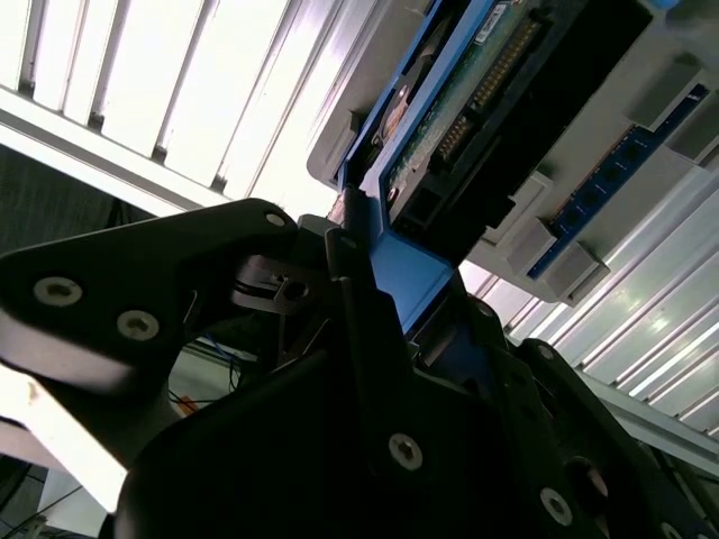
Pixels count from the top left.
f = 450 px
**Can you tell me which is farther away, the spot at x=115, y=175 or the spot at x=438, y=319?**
spot at x=115, y=175

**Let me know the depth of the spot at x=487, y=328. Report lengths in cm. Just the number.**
11.2

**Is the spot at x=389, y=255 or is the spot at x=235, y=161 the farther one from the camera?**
spot at x=235, y=161

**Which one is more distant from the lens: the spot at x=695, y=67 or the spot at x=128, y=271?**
spot at x=695, y=67

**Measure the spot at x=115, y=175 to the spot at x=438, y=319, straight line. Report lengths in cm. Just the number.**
24.6

